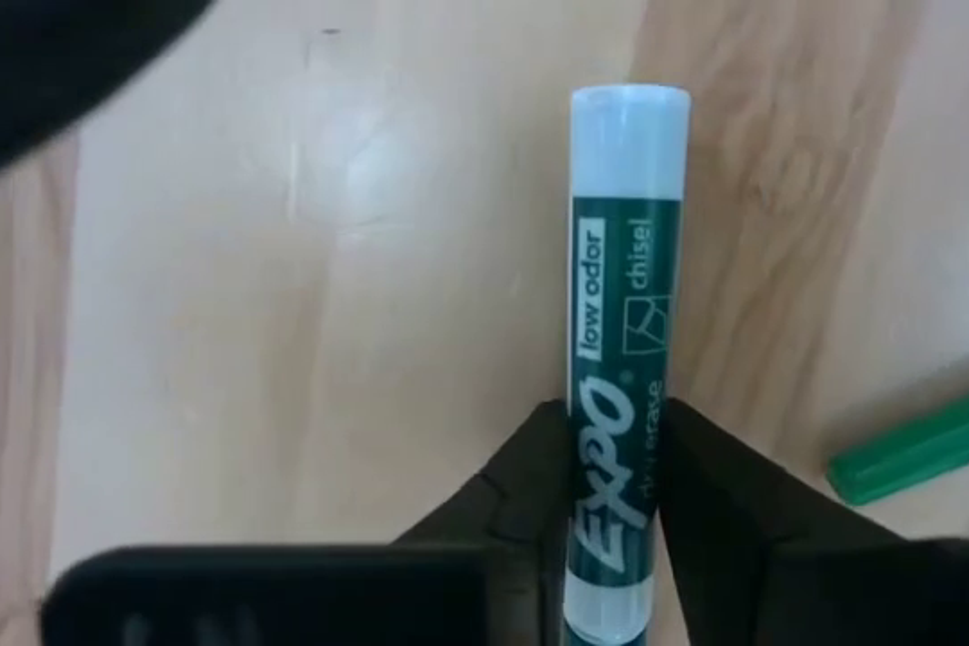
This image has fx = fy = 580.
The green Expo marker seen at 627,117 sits 8 centimetres from the camera.
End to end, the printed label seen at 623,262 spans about 6 centimetres.
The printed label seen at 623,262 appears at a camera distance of 8 centimetres.
